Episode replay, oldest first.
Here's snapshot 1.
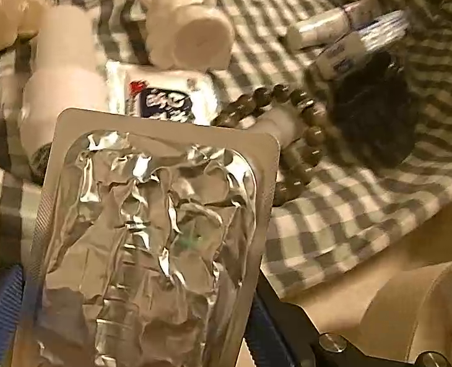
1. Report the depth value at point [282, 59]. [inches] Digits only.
10.4
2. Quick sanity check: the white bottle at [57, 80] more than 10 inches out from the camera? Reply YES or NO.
NO
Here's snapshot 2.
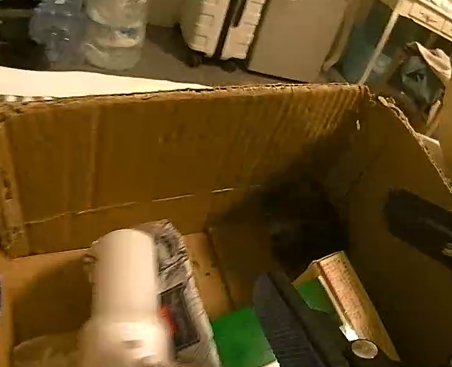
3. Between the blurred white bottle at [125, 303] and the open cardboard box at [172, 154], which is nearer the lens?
blurred white bottle
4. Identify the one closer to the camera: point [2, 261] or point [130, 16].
point [2, 261]
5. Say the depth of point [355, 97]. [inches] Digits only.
10.1
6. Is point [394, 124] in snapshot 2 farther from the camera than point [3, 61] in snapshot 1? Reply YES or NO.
YES
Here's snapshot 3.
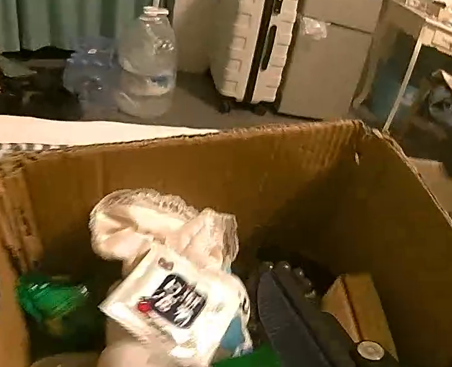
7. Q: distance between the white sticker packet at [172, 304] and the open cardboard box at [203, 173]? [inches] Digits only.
3.3
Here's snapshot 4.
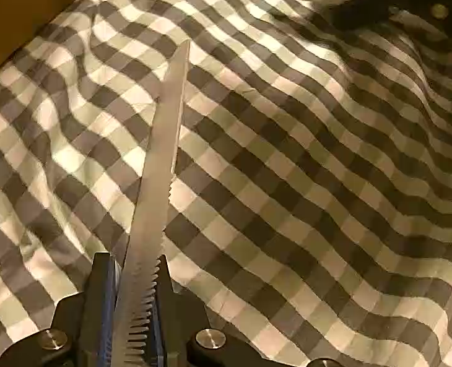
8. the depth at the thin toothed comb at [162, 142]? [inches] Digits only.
5.5
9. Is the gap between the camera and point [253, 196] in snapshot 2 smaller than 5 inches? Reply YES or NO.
NO
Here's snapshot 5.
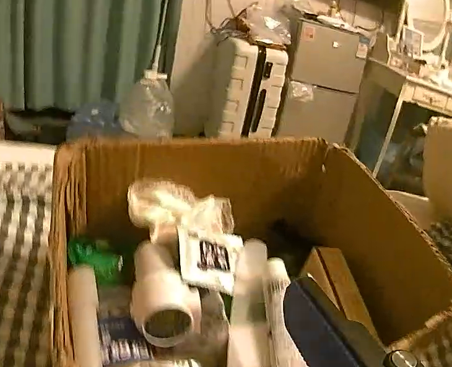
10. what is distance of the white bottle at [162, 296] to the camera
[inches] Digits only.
9.3
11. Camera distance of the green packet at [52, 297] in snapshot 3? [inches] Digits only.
8.5
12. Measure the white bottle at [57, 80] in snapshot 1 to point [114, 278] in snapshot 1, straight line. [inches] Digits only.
3.9
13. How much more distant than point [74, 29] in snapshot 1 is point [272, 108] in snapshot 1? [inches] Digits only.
2.2
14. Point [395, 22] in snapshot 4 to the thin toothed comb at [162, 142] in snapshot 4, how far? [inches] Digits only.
7.0
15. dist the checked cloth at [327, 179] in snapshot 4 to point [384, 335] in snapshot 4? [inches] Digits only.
2.6
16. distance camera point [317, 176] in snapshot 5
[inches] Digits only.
15.5
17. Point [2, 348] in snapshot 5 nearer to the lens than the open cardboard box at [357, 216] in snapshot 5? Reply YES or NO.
YES
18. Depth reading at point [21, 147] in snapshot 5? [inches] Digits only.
19.2
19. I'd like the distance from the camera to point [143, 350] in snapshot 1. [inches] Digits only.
3.7
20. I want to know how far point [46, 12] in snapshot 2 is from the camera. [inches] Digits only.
53.2
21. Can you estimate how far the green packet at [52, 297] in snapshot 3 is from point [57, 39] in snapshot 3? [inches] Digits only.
74.3
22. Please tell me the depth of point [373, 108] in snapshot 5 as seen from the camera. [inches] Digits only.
78.7
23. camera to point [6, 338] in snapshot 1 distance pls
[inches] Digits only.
3.3
